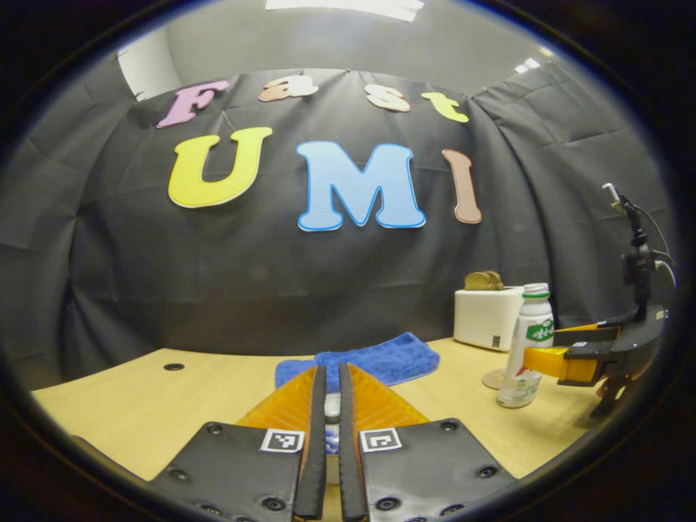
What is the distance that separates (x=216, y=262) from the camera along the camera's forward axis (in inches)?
21.99

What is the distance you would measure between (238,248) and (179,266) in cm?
19.7

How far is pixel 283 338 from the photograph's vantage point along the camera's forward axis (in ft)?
1.917

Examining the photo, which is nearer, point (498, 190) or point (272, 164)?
point (272, 164)

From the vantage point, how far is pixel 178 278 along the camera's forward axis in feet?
1.753

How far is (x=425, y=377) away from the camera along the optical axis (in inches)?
16.15

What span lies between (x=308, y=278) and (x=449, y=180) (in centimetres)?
58.8

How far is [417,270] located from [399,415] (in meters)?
0.607

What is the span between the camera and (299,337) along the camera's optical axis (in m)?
0.590

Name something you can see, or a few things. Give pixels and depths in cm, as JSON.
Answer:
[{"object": "teapot lid", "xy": [332, 407], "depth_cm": 8.2}]

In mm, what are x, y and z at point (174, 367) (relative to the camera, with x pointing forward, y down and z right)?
(416, 312, -443)

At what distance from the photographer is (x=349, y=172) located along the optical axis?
63.6cm

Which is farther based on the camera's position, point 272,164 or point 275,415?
point 272,164

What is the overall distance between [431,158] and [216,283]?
2.660 ft

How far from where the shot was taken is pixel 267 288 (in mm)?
579

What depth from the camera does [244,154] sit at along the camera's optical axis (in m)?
0.587

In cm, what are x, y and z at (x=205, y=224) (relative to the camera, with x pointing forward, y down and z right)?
(55.5, -11.8, -39.2)

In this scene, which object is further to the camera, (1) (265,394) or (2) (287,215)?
(2) (287,215)
